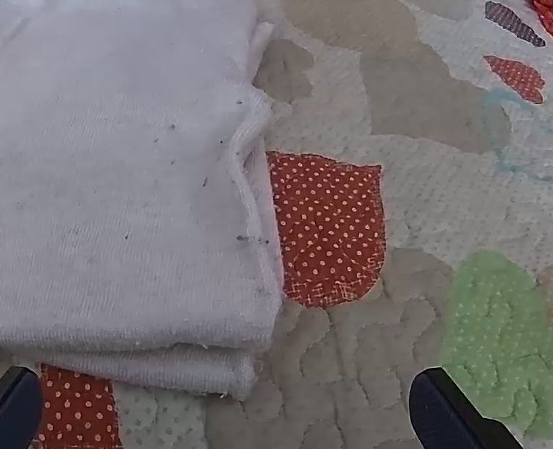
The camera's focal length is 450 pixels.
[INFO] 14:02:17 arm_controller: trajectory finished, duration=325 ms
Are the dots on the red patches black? No, they're pale.
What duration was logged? 325 ms
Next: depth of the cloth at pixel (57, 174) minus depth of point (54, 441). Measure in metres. 0.028 m
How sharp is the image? The image is somewhat soft and grainy, with fine detail smeared.
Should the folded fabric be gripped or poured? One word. Gripped
